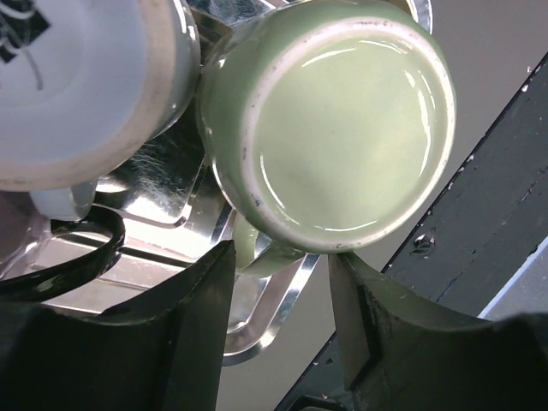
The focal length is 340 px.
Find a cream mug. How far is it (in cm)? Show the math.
Pixel: (328, 106)
Edge pixels: (211, 159), (453, 91)
Span in the image = √((453 - 211)² + (159 - 91)²) = 251 px
Actual span ≈ 7.8 cm
Depth = focal length × actual span / span in the image = 340 × 7.8 / 251 = 10.6 cm
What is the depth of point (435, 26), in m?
0.186
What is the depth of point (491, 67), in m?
0.206
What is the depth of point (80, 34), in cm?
7.1
